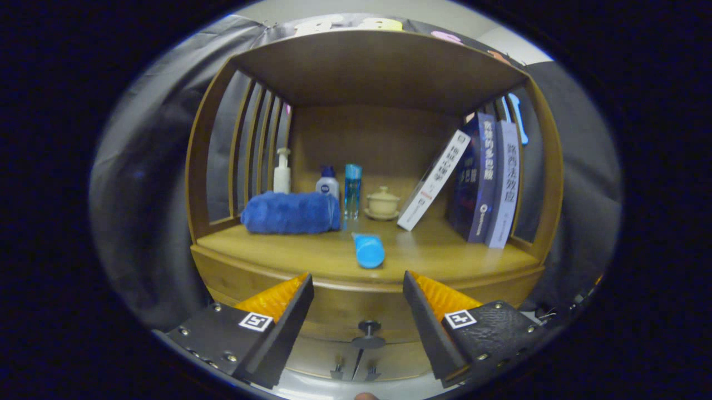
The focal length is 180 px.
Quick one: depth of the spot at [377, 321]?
16.1 centimeters.

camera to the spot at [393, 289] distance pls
16.2 centimeters.

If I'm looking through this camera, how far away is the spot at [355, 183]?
41.6 centimeters.

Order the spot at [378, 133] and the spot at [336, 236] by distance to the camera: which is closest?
The spot at [336, 236].

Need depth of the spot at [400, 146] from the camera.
47.0 centimeters.

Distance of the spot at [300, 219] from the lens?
27.4 centimeters.

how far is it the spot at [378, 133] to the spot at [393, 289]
44.9 centimeters.

